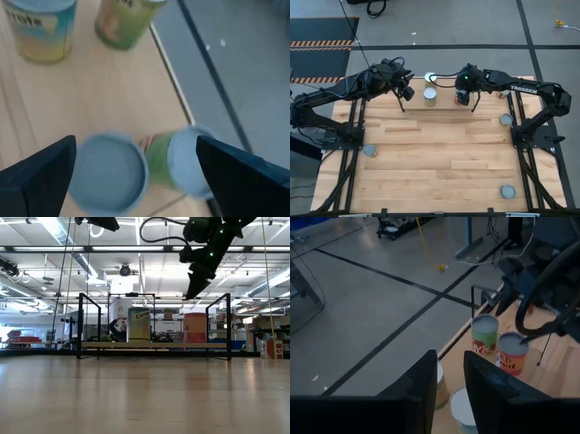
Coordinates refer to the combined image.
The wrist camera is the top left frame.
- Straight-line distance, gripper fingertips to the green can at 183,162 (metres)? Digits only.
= 0.091
